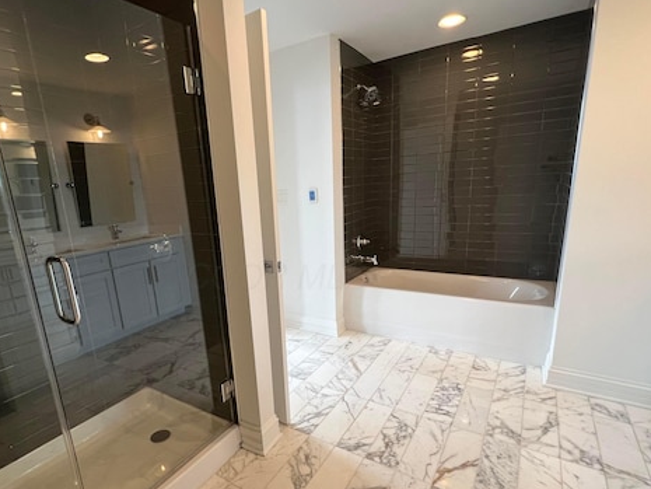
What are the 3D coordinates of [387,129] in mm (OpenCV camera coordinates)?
(553, -1081, 3684)

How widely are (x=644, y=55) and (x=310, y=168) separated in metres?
2.03

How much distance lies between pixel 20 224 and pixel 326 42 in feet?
8.10

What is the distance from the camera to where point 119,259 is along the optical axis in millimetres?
2142

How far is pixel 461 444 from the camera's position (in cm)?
188

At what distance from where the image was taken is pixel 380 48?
10.8 feet

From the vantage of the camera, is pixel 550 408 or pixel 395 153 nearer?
pixel 550 408

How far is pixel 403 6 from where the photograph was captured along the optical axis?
259 centimetres

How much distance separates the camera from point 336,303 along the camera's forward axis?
3.25 metres

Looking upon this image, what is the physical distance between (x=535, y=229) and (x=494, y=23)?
162 cm

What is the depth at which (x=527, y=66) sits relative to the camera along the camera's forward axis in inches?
125

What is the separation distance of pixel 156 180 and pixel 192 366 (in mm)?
1083

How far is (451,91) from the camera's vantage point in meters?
3.41

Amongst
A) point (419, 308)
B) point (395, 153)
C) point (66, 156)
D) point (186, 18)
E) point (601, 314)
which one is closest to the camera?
point (186, 18)

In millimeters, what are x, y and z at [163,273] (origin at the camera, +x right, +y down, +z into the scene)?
(-1023, 190, 2098)

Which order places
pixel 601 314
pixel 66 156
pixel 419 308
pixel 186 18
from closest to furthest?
pixel 186 18 → pixel 66 156 → pixel 601 314 → pixel 419 308

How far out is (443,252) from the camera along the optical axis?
143 inches

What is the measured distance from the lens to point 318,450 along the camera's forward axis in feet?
5.90

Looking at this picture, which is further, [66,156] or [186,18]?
[66,156]

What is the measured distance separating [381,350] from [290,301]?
101 cm

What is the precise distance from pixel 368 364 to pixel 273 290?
1265 mm

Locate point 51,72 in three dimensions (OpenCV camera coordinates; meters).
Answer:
(-1.52, -0.94, 1.87)

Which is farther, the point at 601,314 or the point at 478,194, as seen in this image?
the point at 478,194
